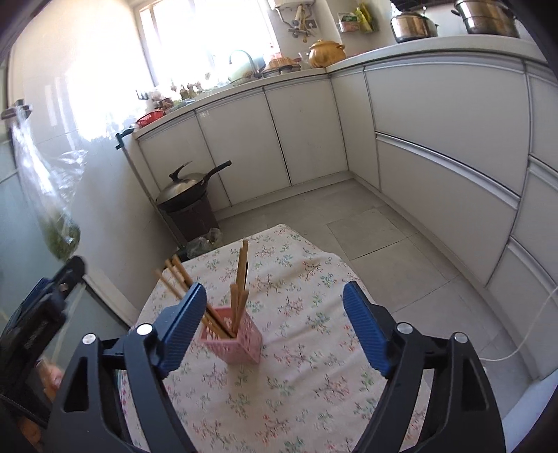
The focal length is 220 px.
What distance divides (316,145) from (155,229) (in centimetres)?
106.3

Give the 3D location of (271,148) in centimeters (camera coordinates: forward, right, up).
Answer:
(120.1, -1.9, 48.2)

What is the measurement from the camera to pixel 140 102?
3.647 ft

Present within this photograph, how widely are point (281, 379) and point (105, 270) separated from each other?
692mm

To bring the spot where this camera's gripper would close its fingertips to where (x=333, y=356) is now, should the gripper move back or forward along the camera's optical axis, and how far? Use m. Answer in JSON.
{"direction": "forward", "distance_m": 0.184}

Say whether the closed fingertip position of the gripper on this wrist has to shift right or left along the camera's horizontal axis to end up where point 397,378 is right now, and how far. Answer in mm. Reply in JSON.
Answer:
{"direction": "right", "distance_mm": 35}

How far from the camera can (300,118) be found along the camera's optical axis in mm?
1122

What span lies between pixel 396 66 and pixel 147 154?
4.345 ft

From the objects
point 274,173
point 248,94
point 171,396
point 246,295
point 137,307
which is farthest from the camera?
point 274,173

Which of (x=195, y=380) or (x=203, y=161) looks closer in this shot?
(x=195, y=380)

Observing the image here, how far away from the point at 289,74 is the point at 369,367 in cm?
129.1

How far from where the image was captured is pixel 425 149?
0.561m

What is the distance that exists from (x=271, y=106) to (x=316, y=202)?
0.633 meters

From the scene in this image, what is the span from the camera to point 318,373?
0.296 m

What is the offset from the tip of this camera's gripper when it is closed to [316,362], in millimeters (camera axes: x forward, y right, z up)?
(184, 70, -190)

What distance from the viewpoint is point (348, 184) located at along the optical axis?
1351mm

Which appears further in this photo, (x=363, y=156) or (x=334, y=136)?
(x=334, y=136)

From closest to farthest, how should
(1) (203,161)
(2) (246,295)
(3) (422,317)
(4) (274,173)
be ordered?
(2) (246,295)
(3) (422,317)
(1) (203,161)
(4) (274,173)

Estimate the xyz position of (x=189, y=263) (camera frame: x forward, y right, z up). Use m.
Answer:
(0.644, -0.274, -0.107)

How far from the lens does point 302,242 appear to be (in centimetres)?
61.2

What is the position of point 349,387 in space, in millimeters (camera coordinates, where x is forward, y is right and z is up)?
(259, 119, -250)

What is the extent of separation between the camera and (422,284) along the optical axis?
622 millimetres

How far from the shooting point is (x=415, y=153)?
0.632 m

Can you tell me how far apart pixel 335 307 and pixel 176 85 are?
1895 millimetres

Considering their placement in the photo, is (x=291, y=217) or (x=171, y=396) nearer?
(x=171, y=396)

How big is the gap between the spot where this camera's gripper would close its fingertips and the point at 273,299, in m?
0.352

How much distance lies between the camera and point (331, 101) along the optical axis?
107.9cm
